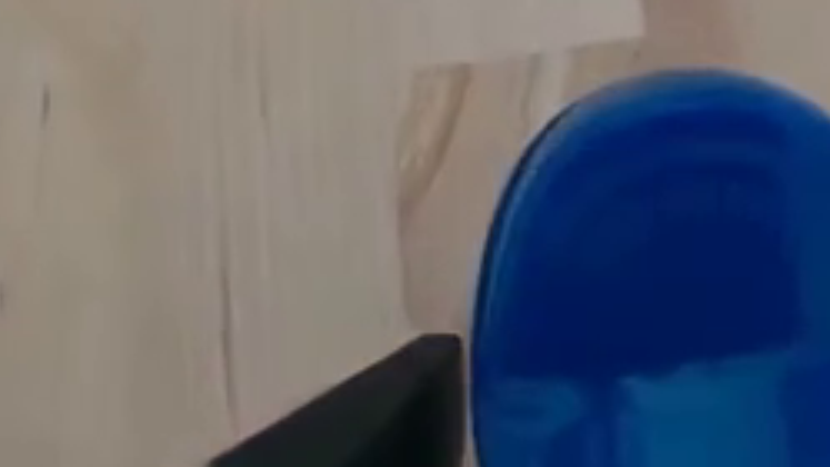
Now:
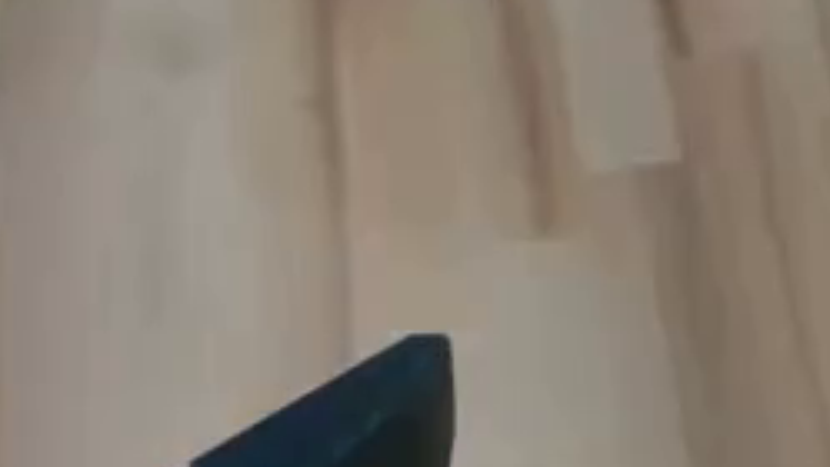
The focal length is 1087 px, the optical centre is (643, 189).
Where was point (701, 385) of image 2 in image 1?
out of view
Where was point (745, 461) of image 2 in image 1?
out of view
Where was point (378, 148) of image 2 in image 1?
out of view
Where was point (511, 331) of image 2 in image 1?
out of view
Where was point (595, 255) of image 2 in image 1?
out of view
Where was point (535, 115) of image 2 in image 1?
out of view
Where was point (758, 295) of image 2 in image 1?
out of view
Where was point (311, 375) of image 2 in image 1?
out of view
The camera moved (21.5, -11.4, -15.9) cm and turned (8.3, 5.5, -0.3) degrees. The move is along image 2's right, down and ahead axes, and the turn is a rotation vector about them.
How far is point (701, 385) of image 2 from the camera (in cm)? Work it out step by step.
In image 1: out of view, so can't triangulate
Depth by eye ≈ 39.3 cm
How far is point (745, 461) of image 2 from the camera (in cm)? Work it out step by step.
In image 1: out of view, so can't triangulate
Depth by eye ≈ 38.1 cm
